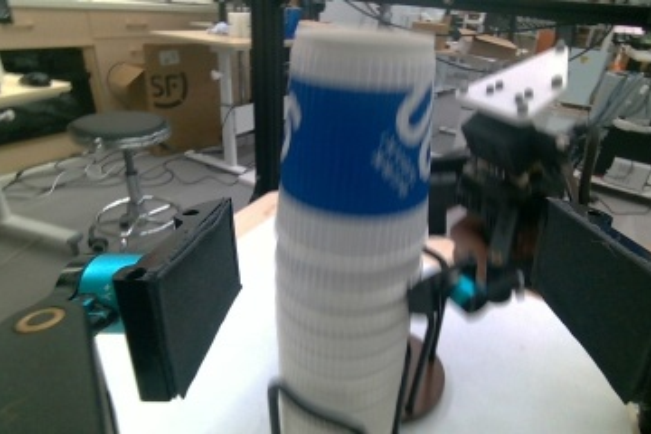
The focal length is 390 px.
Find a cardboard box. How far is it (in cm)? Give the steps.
Location: (181, 85)
Endpoints: (180, 46), (184, 149)
Size in the image = √((184 - 180)² + (149 - 46)²) = 103 px
Actual size ≈ 61.5 cm
Distance = focal length · actual size / size in the image = 390 · 61.5 / 103 = 232.9 cm
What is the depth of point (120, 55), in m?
2.410
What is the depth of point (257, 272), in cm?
51.9
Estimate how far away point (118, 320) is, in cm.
6.9
